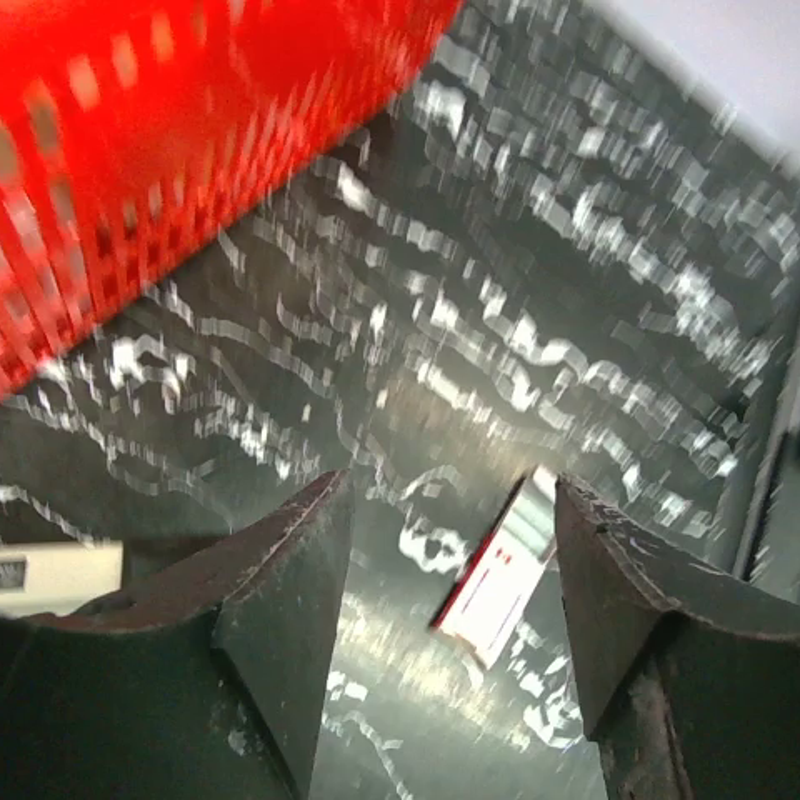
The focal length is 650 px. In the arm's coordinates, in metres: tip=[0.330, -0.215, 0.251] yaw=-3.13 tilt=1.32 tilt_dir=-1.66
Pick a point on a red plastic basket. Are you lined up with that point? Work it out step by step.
Red plastic basket: at (99, 134)
Where the gripper would land, going straight down: (287, 610)
Offset right in the image ≈ -0.106 m
Offset up in the image ≈ 0.124 m
Image right, in the arm's axes = (cos(yaw), sin(yaw)) = (cos(-3.13), sin(-3.13)) = (-1.000, -0.012)
Image up, in the arm's axes = (-sin(yaw), cos(yaw)) = (0.012, -1.000)
Move = offset right × image right + offset up × image up = -0.106 × (-1.000, -0.012) + 0.124 × (0.012, -1.000) = (0.107, -0.123) m
New position = tip + move = (0.330, -0.215) + (0.107, -0.123) = (0.437, -0.338) m
Length of the move = √(0.107² + (-0.123)²) = 0.163 m
Lined up (within 0.02 m)? 0.163 ≥ 0.02, so no
